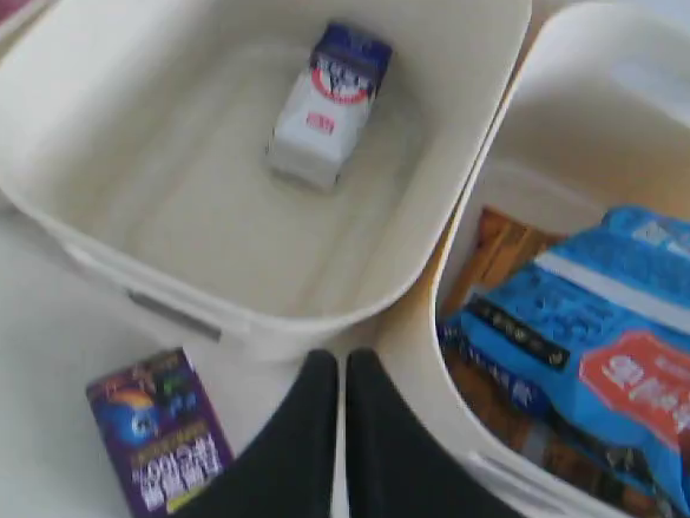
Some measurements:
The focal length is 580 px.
Query: please estimate depth for the point at (59, 399)
Report lengths in centimetres. A rough figure will do. Leave out the unit.
Result: 31
Query: From where this photo was taken, how far away is the point at (536, 57)? Report lengths in centimetres. A rough figure will do. Leave out the unit.
Result: 29
Query: What is the direct line distance between the point at (452, 20) and the point at (59, 399)? Report lengths in centimetres. A rough figure will do. Leave out the unit.
Result: 29
Query: Tell me how far into the scene the point at (111, 348) sits, measured from the camera. Report lengths in centimetres. A rough figure will do. Leave out the unit.
Result: 32
Query: If you stretched a string from the point at (59, 433) straight to the point at (293, 111), how long would it be? Report lengths in centimetres. A rough figure will do. Leave out the unit.
Result: 21
